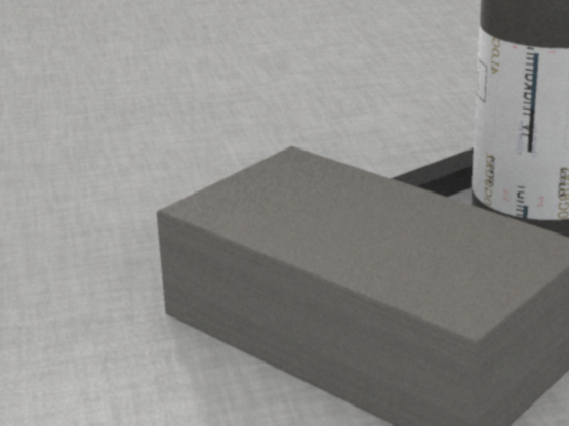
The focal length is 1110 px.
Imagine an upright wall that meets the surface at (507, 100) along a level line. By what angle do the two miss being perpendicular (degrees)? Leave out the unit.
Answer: 90
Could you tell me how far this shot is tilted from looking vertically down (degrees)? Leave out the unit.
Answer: 63
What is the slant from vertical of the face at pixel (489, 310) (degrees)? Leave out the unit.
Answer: 90
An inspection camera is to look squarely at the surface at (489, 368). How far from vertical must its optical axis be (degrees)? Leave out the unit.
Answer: 90
